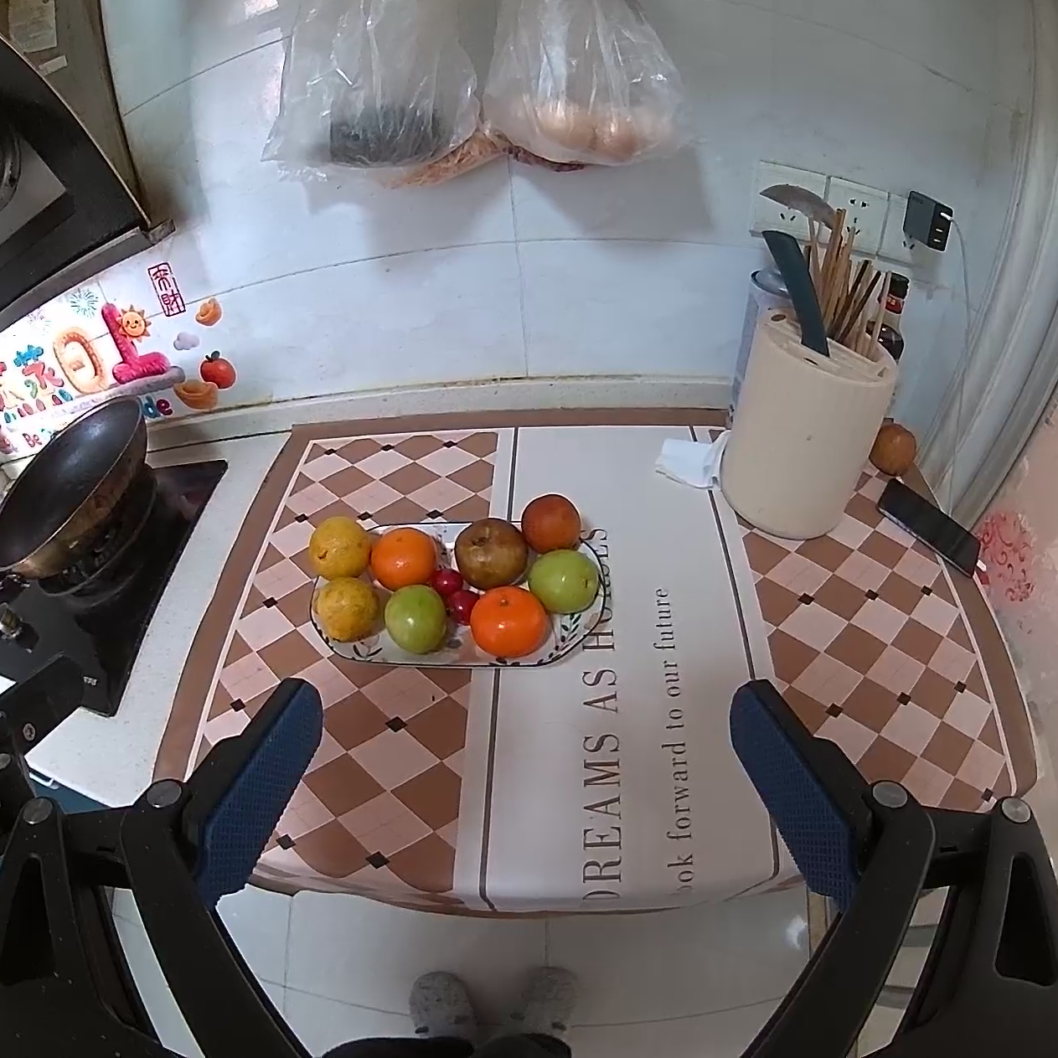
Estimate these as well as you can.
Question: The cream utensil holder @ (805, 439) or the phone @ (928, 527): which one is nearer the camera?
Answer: cream utensil holder

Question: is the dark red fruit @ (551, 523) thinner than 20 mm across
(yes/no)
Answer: No

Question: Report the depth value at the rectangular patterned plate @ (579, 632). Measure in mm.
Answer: 433

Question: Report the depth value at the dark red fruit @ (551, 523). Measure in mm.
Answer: 447

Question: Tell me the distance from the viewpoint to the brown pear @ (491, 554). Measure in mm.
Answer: 442

